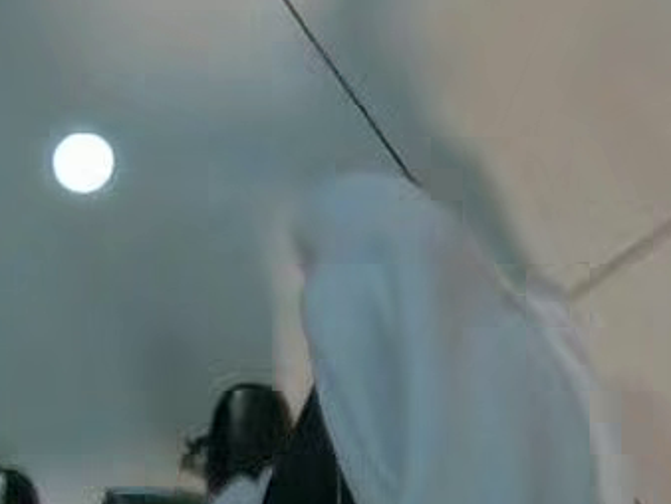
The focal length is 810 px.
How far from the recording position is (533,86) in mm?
678

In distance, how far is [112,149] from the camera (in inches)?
27.00

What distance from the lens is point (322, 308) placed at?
3.10 inches

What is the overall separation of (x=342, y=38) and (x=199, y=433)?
35.2 centimetres

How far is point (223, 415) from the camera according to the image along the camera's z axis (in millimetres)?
626

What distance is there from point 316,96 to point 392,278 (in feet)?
2.034

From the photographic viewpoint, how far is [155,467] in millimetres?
660

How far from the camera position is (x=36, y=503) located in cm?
62.5

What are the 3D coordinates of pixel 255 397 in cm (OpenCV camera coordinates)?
(-5.8, 10.6, 59.2)

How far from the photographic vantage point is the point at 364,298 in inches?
3.08

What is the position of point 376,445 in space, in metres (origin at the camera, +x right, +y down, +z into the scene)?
(0.004, 0.017, 0.072)

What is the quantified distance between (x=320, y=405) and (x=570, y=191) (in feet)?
2.076

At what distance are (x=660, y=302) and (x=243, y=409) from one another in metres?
0.348

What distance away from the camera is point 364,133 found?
678mm

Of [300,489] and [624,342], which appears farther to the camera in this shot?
[624,342]

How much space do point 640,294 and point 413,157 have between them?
217 millimetres

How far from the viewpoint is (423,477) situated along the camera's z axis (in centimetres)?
6.9

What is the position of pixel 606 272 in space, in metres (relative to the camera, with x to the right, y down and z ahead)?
(0.223, 0.017, 0.661)
